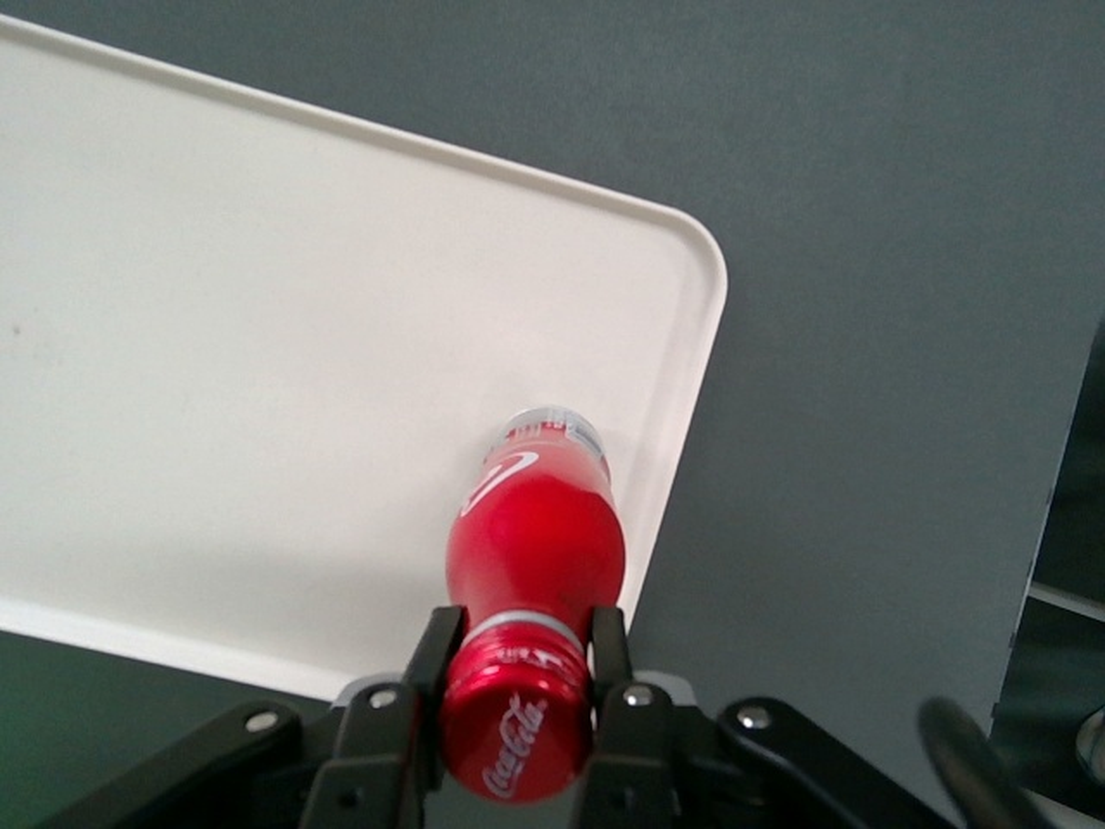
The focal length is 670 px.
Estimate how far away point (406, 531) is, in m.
0.309
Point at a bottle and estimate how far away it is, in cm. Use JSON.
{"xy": [536, 556], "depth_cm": 15.5}
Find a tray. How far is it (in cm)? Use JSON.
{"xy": [282, 311], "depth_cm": 29.5}
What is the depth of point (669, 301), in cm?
30.7
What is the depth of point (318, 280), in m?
0.295
